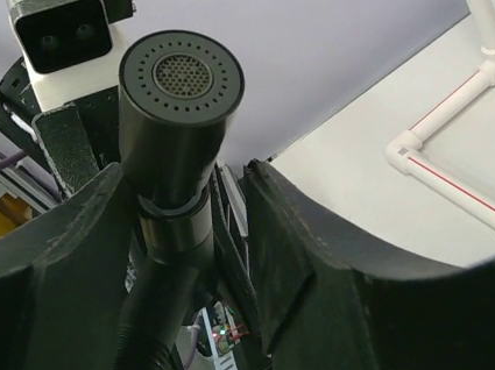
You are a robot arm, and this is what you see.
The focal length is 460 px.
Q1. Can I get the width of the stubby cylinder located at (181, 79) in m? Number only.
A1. 0.026

